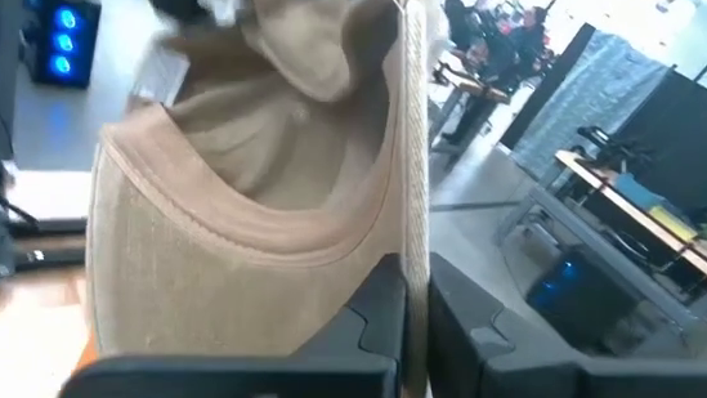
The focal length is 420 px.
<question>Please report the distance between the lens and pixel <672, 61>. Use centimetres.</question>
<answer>About 348.9cm from the camera.</answer>
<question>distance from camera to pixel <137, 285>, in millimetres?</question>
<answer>Its depth is about 163mm.</answer>
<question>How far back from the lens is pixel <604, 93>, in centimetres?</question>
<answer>Roughly 366.1cm.</answer>
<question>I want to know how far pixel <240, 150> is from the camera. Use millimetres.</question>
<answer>It's roughly 179mm from the lens.</answer>
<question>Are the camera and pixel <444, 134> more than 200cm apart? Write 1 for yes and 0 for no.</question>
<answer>1</answer>
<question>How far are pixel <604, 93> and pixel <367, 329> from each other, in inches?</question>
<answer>170.9in or so.</answer>
